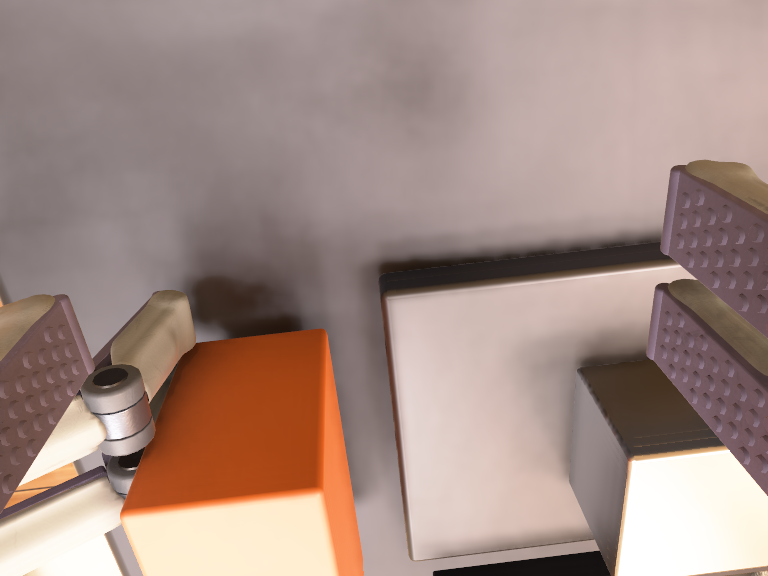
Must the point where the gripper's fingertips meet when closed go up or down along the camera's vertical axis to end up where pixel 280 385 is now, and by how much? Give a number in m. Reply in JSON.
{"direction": "down", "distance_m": 0.028}

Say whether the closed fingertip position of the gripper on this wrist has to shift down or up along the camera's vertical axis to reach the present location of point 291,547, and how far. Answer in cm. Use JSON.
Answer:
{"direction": "down", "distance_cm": 6.4}

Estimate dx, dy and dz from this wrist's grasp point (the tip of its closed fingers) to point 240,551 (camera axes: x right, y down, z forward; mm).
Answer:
(-34, 65, 27)

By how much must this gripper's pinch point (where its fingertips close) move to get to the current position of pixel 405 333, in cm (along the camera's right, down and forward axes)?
(1.0, 1.4, 9.1)

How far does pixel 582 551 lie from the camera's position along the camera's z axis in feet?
1.020

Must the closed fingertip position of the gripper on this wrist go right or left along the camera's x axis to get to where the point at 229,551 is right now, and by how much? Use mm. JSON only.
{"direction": "left", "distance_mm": 37}

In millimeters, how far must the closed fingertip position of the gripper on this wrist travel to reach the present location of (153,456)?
82

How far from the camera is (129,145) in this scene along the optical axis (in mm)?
202

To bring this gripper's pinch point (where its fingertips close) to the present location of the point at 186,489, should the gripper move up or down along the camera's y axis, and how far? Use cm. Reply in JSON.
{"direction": "down", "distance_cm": 4.8}

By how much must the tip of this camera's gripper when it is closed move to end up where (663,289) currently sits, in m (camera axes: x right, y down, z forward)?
(0.061, -0.002, 0.000)

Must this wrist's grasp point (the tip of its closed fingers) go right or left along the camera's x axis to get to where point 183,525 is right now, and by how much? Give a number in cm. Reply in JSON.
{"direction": "left", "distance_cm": 4.7}

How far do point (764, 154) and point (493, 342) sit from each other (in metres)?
0.116

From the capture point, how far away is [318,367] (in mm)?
196

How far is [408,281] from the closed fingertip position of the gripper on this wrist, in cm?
9.0

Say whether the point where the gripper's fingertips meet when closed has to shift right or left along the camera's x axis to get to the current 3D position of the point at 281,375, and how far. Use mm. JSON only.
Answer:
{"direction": "left", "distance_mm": 29}

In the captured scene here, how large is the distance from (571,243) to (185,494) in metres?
0.156

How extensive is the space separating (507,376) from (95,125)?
0.166 m

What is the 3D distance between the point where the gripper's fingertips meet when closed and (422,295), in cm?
8.6

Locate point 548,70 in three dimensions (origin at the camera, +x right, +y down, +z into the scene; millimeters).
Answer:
(53, -70, 200)

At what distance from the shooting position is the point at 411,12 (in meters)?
0.189
